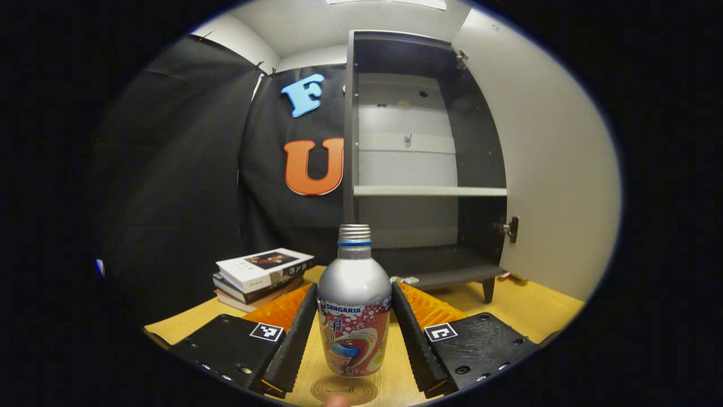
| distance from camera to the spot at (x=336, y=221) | 71 cm. |
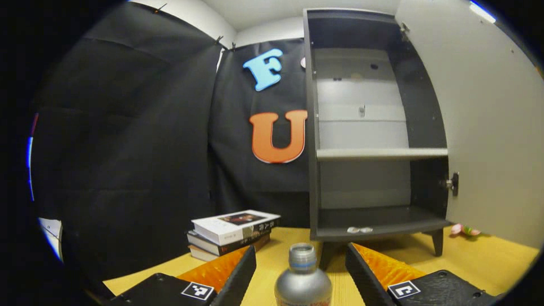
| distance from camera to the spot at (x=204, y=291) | 6 cm. |
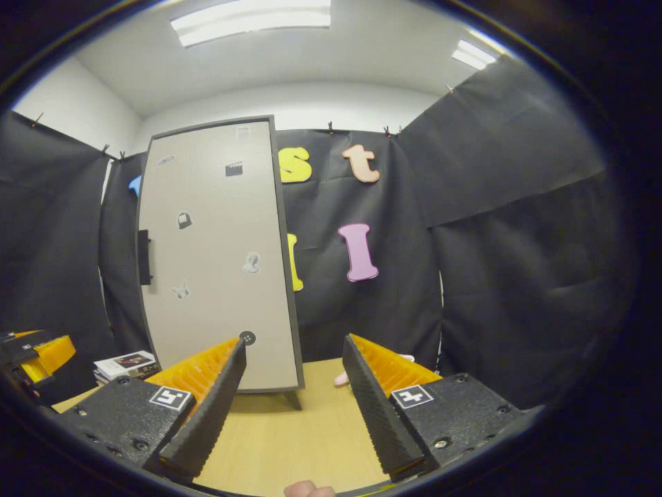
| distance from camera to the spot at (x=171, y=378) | 7 cm. |
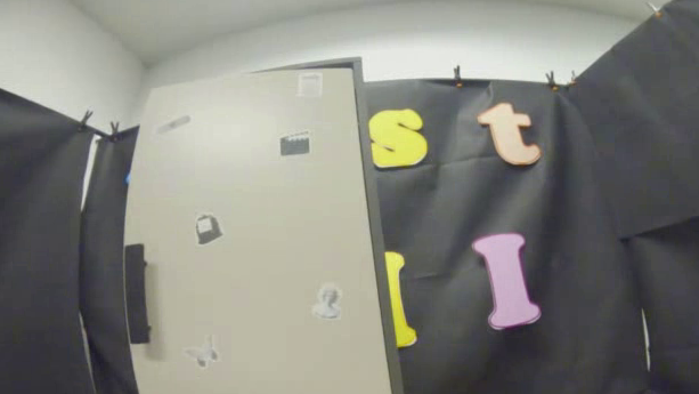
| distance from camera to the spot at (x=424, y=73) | 140 cm. |
